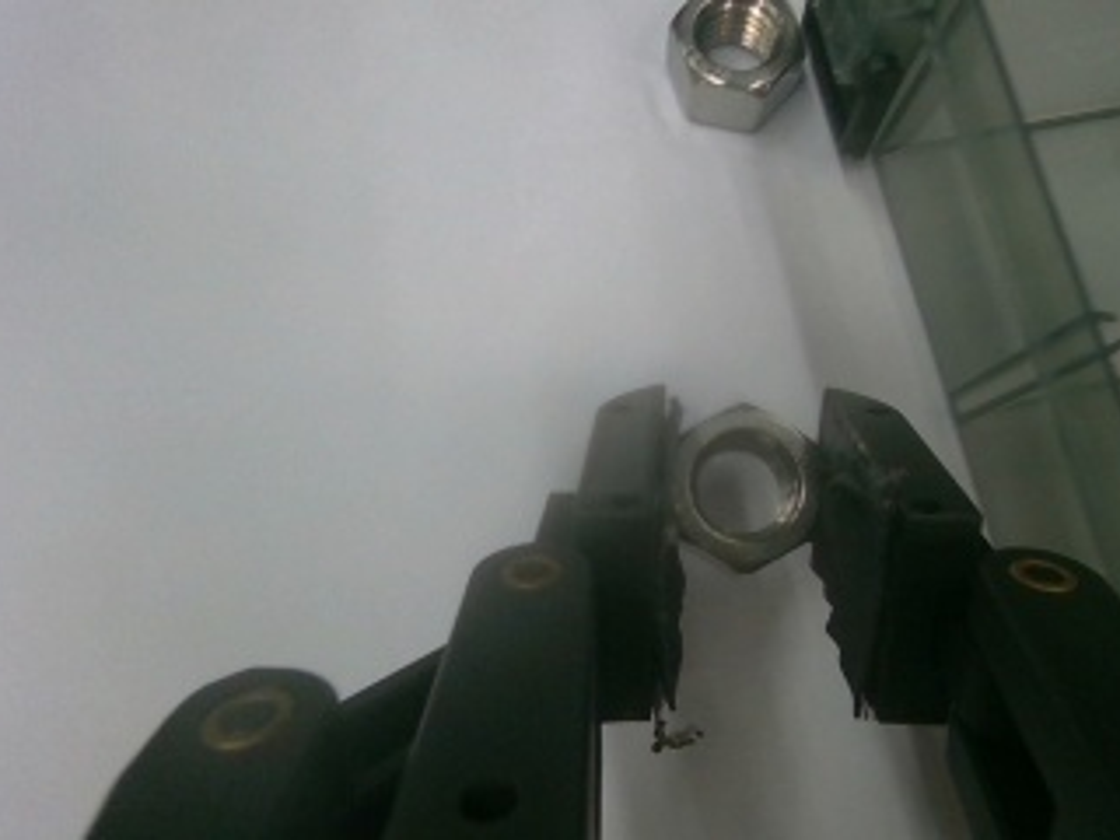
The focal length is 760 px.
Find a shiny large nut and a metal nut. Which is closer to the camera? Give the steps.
Shiny large nut: at (733, 92), depth ~ 12.6 cm
Metal nut: at (743, 428), depth ~ 9.3 cm
Comparison: 9.3 < 12.6
Answer: metal nut
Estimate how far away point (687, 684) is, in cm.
11.6
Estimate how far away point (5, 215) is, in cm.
12.6
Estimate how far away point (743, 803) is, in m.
0.113
